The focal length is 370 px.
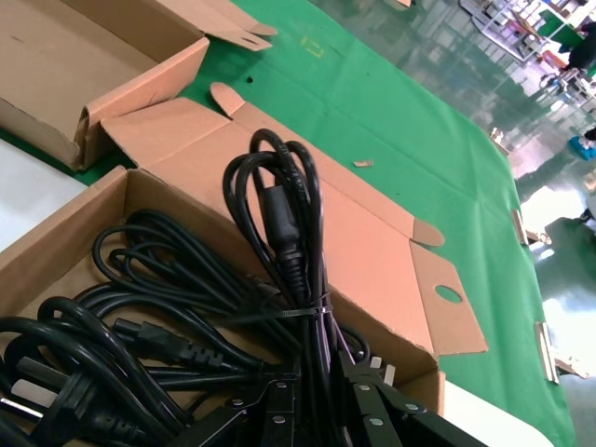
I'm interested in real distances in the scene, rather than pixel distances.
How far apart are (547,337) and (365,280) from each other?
0.310 meters

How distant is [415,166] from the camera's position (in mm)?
524

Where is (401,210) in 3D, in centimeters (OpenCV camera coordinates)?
(12.1, -1.8, 43.3)

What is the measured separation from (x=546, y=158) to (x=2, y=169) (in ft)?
14.972

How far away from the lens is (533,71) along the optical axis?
5824 mm

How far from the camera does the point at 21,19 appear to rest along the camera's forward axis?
1.051ft

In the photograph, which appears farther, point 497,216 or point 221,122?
point 497,216

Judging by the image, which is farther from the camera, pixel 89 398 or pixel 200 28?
pixel 200 28

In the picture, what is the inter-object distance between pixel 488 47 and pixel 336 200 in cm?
616.3

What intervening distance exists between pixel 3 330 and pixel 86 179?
134 mm

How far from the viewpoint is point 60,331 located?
0.524 feet

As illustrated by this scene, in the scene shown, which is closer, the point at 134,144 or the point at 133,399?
the point at 133,399

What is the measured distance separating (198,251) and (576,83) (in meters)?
7.704

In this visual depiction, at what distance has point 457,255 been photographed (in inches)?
17.52

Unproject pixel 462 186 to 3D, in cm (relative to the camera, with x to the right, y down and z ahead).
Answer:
(24.8, -6.0, 55.6)

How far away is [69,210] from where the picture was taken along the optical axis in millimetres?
185

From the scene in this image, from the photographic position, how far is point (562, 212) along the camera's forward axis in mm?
3176

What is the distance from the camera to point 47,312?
0.169 m

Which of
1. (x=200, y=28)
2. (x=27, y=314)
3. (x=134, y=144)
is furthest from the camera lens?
(x=200, y=28)

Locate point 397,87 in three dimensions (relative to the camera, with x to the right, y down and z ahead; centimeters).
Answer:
(17.6, -25.1, 65.8)

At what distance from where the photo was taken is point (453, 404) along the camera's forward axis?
306mm

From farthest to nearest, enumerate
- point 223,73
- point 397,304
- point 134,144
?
point 223,73 → point 397,304 → point 134,144

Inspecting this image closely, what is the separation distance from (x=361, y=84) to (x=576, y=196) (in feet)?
13.048
